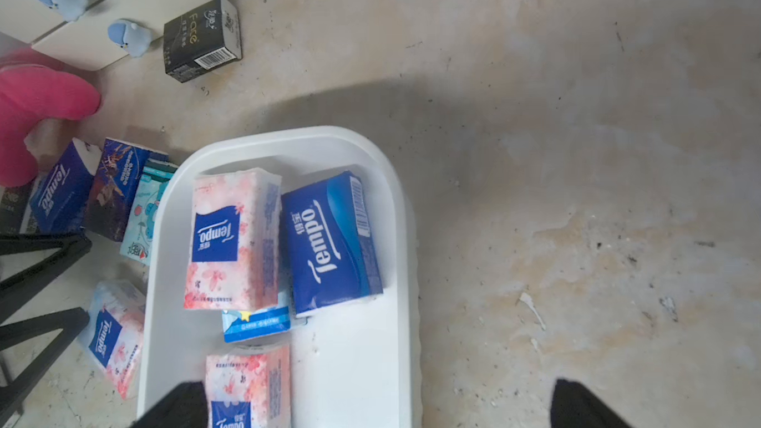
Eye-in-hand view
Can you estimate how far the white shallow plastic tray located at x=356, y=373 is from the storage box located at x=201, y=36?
It comes to 26.8 cm.
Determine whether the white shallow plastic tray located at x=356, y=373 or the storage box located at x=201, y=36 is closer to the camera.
The white shallow plastic tray is nearer.
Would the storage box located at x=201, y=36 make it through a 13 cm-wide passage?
yes
